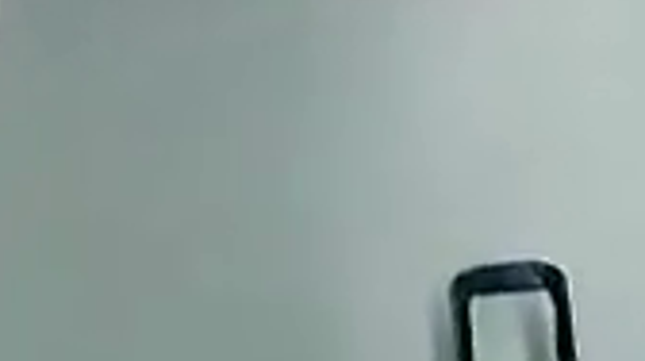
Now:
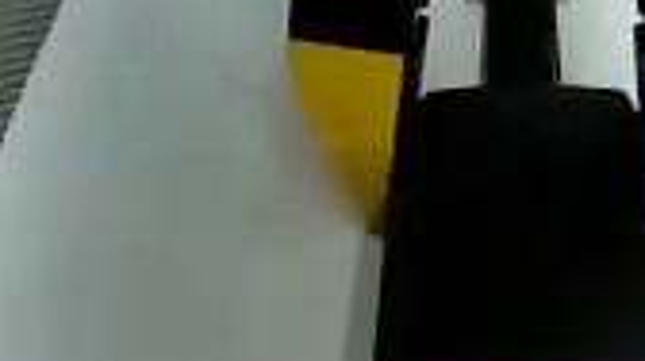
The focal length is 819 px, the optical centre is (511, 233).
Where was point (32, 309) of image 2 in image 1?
out of view
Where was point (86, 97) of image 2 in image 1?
out of view
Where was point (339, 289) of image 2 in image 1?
out of view
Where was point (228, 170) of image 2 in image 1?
out of view
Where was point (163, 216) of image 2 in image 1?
out of view
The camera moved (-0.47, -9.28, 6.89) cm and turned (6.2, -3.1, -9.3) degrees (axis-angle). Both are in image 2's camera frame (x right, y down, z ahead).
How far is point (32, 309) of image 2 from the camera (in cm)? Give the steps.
Match in image 1: out of view, so can't triangulate
Estimated depth ≈ 15.9 cm
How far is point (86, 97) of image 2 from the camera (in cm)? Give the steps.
Match in image 1: out of view, so can't triangulate
Estimated depth ≈ 19.6 cm
